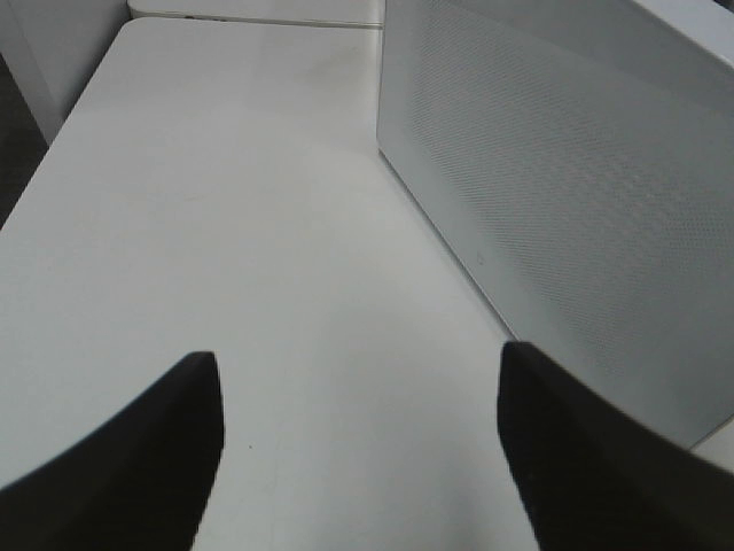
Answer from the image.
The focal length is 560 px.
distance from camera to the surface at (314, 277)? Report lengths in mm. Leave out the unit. 452
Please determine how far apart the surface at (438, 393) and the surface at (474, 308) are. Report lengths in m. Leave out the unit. 0.078
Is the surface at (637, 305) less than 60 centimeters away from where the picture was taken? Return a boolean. true
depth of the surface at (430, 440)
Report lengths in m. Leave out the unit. 0.369
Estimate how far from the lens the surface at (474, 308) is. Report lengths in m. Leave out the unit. 0.436
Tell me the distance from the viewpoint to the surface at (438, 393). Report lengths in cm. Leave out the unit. 39.0
